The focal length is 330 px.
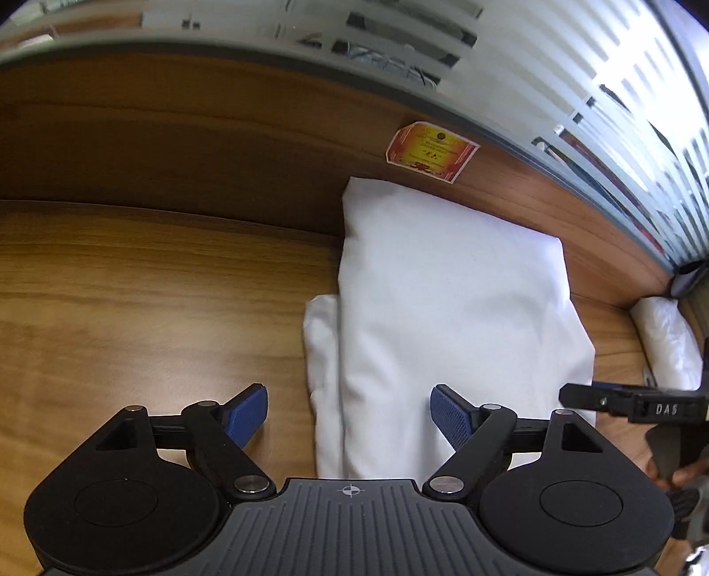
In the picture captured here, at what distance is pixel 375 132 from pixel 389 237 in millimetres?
64

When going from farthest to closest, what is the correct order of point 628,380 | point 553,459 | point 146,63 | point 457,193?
point 628,380, point 457,193, point 146,63, point 553,459

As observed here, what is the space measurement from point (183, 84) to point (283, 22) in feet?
0.199

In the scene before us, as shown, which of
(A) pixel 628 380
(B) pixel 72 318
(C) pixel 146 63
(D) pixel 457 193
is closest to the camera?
(C) pixel 146 63

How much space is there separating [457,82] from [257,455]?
0.242 m

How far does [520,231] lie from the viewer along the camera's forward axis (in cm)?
24.6

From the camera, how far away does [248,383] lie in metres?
0.181

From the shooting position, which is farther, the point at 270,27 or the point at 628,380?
the point at 628,380

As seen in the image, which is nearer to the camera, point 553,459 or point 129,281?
point 553,459

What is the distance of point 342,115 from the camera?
164mm

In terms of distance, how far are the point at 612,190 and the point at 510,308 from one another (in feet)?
0.621

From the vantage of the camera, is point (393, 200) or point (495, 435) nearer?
point (495, 435)

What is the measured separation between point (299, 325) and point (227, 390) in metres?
0.065

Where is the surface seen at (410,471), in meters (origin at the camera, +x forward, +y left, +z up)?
(0.145, -0.028, -0.084)

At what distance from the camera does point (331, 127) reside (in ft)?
0.557

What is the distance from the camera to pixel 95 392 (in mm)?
138

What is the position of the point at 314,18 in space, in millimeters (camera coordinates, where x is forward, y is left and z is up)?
(119, 19, 139)

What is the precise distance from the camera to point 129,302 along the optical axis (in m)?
0.175

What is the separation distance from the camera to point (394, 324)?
0.162 meters

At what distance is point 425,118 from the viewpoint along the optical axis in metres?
0.171

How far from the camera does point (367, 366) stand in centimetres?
15.9

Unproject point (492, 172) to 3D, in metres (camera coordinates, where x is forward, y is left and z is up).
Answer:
(0.209, -0.099, 0.091)

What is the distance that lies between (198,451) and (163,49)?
0.579 feet
